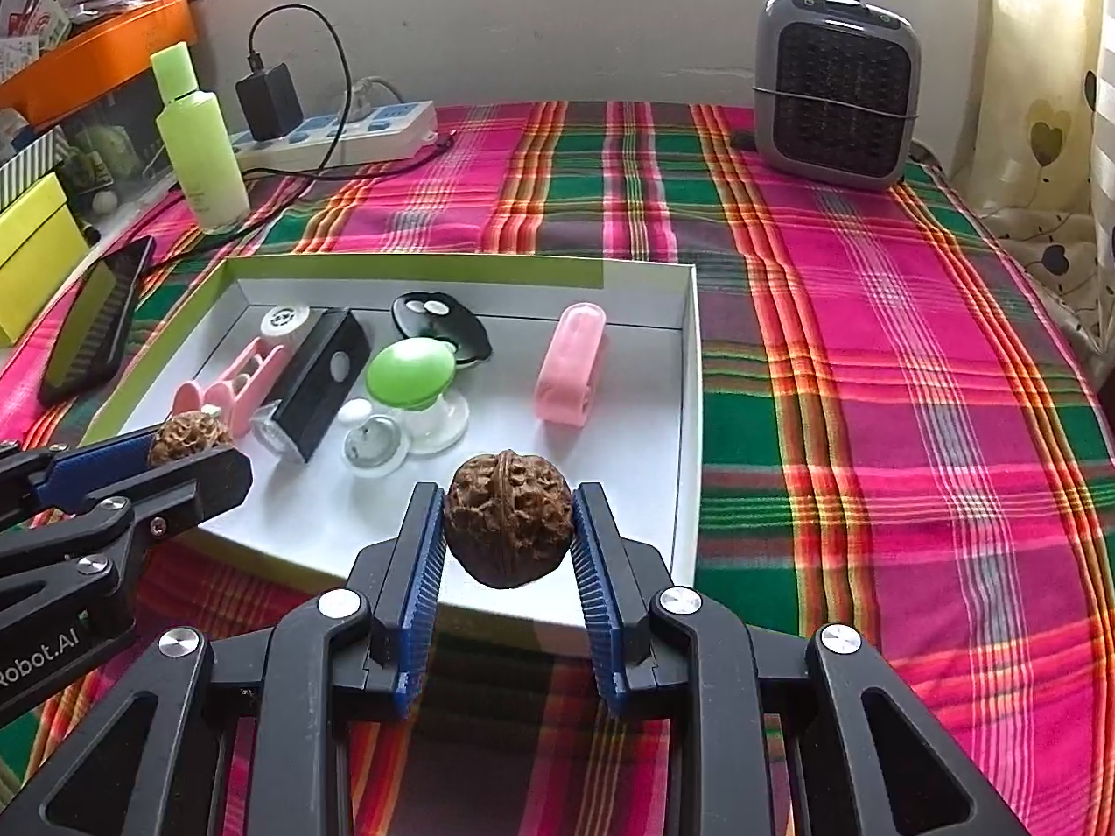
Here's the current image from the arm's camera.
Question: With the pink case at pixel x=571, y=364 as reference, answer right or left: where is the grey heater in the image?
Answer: right

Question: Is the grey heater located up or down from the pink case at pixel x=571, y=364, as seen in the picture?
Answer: up

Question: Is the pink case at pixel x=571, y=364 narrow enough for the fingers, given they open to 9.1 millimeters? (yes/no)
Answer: No.

